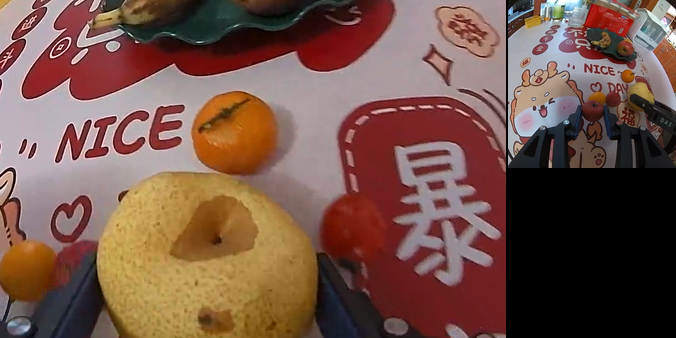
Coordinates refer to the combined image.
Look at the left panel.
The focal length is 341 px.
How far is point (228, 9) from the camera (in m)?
0.23
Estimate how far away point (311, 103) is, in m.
0.18
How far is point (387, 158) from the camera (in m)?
0.15
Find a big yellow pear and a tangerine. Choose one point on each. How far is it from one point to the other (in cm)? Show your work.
Big yellow pear: at (208, 279), depth ≈ 8.4 cm
Tangerine: at (235, 130), depth ≈ 14.1 cm
Offset across the image ≈ 4.5 cm
Depth offset = 14.1 − 8.4 = 5.7 cm
Straight-line distance = √(offset across the image² + depth offset²) = √(4.5² + 5.7²) = 7.3 cm
